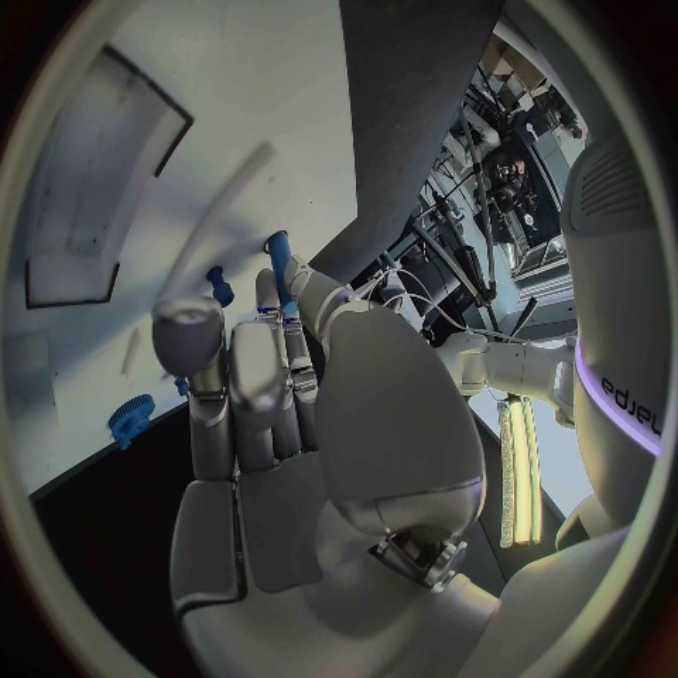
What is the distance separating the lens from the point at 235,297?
0.163 metres

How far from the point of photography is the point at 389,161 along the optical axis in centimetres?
16.3

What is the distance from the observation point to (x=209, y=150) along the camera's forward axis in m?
0.054

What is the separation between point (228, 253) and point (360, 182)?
13.8 cm

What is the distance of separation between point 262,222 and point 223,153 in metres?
0.054

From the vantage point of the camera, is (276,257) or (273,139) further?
(276,257)

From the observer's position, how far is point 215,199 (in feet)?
0.245

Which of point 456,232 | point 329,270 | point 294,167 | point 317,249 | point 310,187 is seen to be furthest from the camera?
point 456,232

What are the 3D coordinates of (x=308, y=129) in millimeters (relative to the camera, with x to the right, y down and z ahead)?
(-14, -93, 80)

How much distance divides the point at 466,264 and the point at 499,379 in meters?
0.403

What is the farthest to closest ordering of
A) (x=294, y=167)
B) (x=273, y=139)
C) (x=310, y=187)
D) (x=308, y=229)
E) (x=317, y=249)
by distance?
(x=317, y=249)
(x=308, y=229)
(x=310, y=187)
(x=294, y=167)
(x=273, y=139)

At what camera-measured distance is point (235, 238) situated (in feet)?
0.347

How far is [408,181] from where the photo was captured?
23.8 centimetres

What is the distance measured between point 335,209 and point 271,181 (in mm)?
97

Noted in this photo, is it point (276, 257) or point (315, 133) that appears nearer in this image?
point (315, 133)

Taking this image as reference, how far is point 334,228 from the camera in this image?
0.210 m

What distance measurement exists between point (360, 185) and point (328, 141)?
8.5 centimetres

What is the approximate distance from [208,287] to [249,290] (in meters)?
0.056

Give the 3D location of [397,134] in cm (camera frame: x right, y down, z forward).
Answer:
(5.8, -14.9, 13.0)

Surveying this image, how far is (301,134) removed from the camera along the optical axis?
81 mm

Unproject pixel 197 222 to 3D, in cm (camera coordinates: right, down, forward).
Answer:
(-7.0, -4.8, 7.6)

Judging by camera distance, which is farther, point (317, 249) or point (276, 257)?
point (317, 249)

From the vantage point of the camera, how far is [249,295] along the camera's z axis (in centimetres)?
18.6
